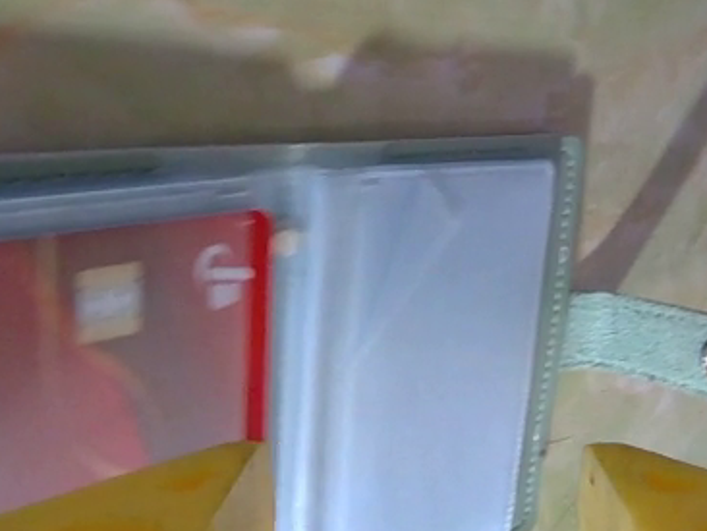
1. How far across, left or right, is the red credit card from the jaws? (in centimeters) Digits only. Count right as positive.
-5.0
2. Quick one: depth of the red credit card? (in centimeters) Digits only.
10.3
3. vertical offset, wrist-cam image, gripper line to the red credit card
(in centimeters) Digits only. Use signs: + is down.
-0.2
